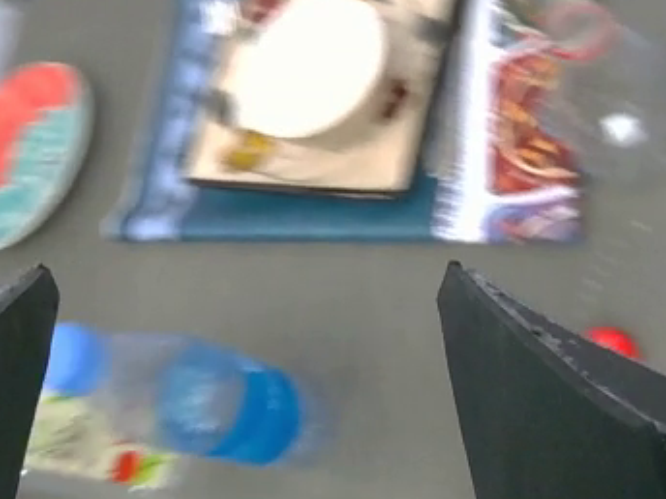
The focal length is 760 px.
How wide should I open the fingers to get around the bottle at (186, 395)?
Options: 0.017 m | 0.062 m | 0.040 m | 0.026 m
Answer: 0.062 m
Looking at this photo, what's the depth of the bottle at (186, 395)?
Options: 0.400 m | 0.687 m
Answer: 0.400 m
